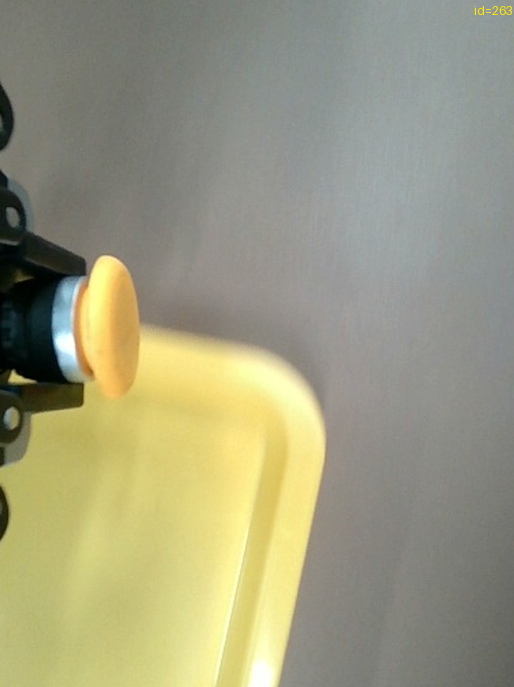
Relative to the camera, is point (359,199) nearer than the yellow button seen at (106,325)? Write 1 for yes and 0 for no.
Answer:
0
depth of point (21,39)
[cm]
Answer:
Approximately 26 centimetres.
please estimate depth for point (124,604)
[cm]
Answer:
Approximately 23 centimetres.
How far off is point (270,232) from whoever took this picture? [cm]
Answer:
Approximately 25 centimetres.
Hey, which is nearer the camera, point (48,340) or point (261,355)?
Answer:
Point (48,340).
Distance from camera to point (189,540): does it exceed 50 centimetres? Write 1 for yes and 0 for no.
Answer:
0
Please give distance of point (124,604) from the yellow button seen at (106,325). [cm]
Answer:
Approximately 15 centimetres.
